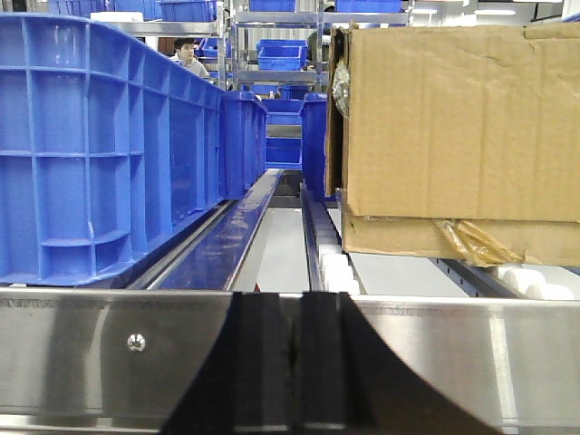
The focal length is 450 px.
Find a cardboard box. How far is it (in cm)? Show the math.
Position in the image: (453, 135)
Edge pixels: (460, 27), (460, 258)
Span in the image = 258 - 27 = 231 px
Actual span ≈ 18.9 cm
Distance from the camera = focal length × actual span / span in the image = 450 × 18.9 / 231 = 36.8 cm
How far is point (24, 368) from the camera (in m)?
0.211
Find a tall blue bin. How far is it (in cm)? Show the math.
Position in the image: (100, 144)
Edge pixels: (111, 26), (111, 276)
Span in the image = 276 - 26 = 250 px
Actual span ≈ 15.8 cm
Distance from the camera = focal length × actual span / span in the image = 450 × 15.8 / 250 = 28.4 cm
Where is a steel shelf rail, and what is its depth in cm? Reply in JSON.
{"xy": [109, 349], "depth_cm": 21.0}
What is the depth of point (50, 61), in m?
0.262
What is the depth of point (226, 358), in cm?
8.6
